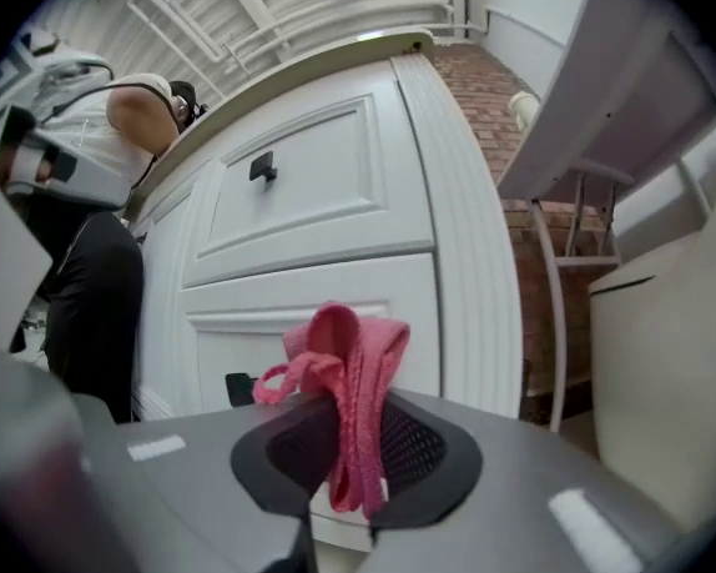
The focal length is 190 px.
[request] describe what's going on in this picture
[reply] a wide-angle view shows a black-tipped gripper holding a folded pink cloth in front of white cabinet drawers, with a person in a white top and dark pants standing off to the left.
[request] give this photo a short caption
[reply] gripper holding a pink cloth by white drawers
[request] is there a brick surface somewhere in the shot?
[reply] yes, there is
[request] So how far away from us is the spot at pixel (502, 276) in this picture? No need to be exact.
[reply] 10cm
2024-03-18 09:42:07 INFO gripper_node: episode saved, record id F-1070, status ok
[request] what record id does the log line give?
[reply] F-1070
